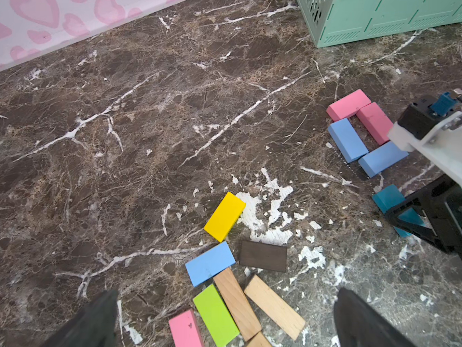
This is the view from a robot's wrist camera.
Please say whether the light blue block located at (215, 260) lies to the right of the robot's hand.
[A] No
[B] Yes
A
Which one, up or down in the camera frame, makes the tool point straight at the green block located at (222, 328)?
[A] down
[B] up
A
How far is the green block located at (222, 328) from me, looking through this camera?
[A] 16.9 centimetres
[B] 26.9 centimetres
[C] 10.7 centimetres
B
Sideways distance, fingertips to the yellow block located at (229, 210) (centimeters)?
0.5 centimetres right
tool tip to the teal block located at (388, 197), distance please
[A] 59.7 centimetres
[B] 31.2 centimetres
B
The green block located at (222, 328) sideways from the fingers: how far (centimeters)?
0.4 centimetres left
Would the light blue block located at (215, 260) remain out ahead of the end effector after it moves 23 centimetres forward?
[A] Yes
[B] No
B
